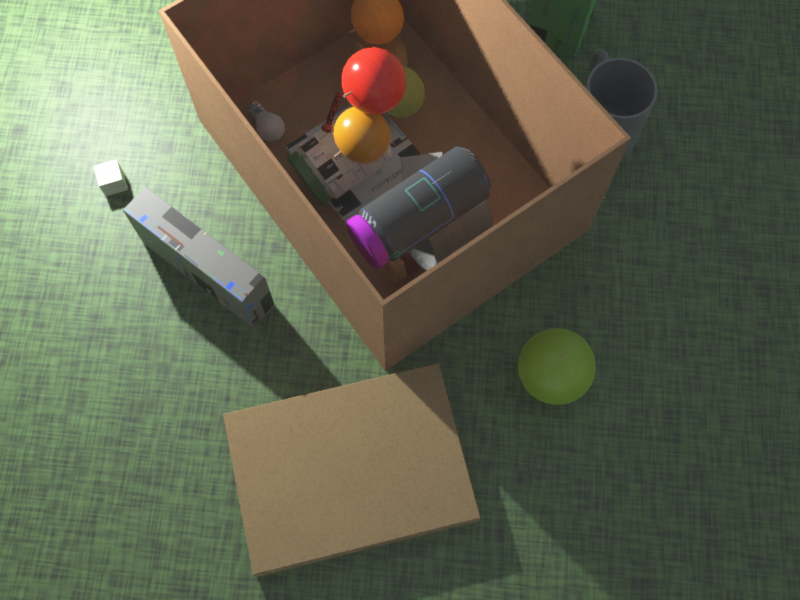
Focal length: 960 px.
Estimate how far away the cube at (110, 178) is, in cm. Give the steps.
Real size ≈ 3.8 cm
Edges: (106, 162), (115, 193)
Size in the image = sqrt((115 - 106)^2 + (193 - 162)^2) = 32 px
Depth = focal length * real size / size in the image = 960 * 3.8 / 32 = 114.0 cm
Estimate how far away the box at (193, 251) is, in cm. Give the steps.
Real size ≈ 19.4 cm
Edges: (130, 202), (269, 310)
Size in the image = sqrt((269 - 130)^2 + (310 - 202)^2) = 176 px
Depth = focal length * real size / size in the image = 960 * 19.4 / 176 = 105.8 cm
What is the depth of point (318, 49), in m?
1.224
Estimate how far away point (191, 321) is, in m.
1.104
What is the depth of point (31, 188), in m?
1.162
